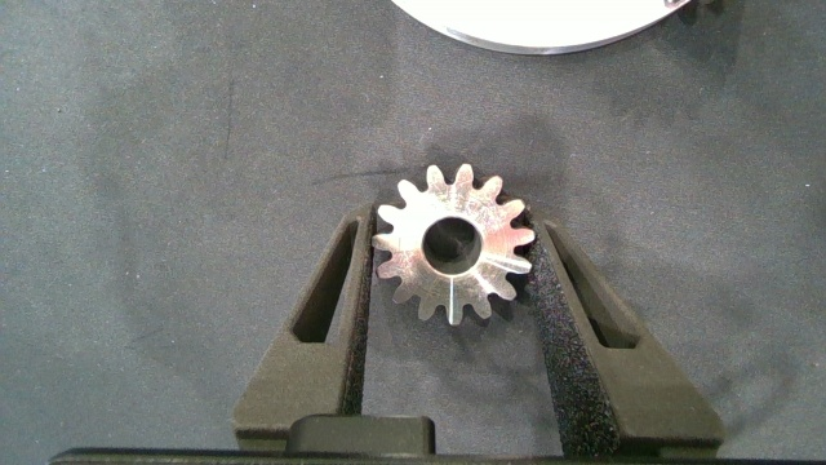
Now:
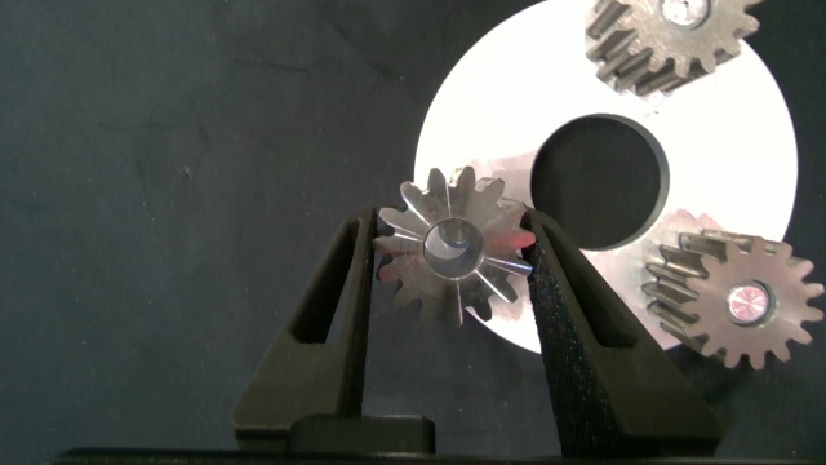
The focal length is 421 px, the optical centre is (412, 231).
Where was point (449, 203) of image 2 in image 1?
moved
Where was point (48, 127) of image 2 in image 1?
out of view
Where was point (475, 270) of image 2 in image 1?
moved
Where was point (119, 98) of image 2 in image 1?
out of view
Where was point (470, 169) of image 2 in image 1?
moved
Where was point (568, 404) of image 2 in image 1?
on the gripper
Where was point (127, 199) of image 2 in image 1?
out of view
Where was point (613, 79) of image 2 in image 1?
out of view
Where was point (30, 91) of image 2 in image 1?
out of view
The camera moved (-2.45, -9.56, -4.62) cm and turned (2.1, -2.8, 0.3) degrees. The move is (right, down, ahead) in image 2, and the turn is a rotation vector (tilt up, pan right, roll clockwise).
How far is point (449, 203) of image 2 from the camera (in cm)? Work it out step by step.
In image 1: it moved, so can't triangulate
Depth by eye ~ 10.7 cm
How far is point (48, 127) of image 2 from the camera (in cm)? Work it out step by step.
In image 1: out of view, so can't triangulate
Depth by eye ~ 17.7 cm
